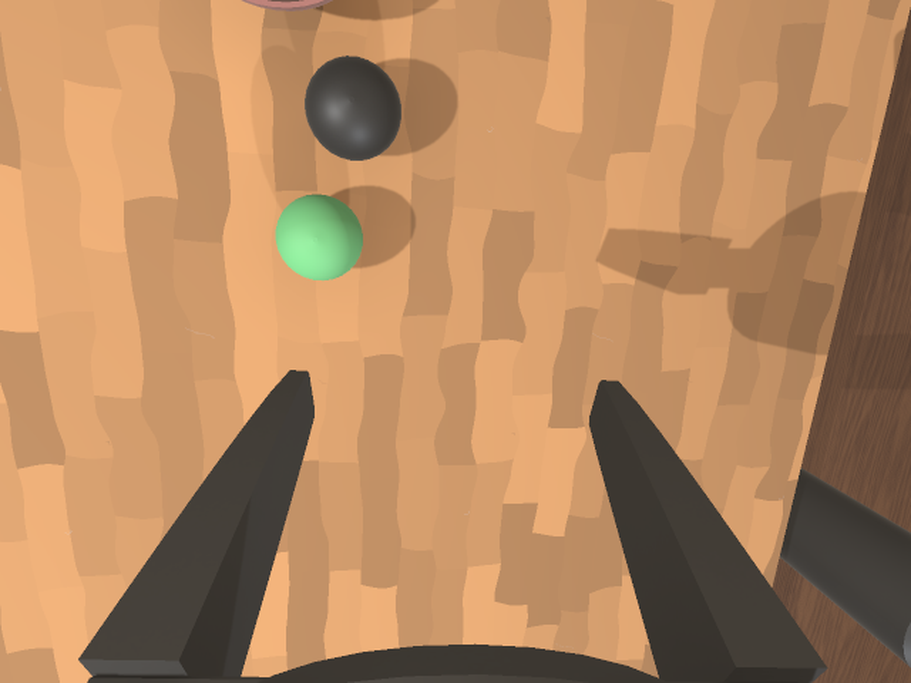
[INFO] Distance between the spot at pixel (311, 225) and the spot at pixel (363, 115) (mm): 50 mm
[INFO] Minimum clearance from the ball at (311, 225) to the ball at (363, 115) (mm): 18 mm
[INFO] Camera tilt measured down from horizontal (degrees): 73°
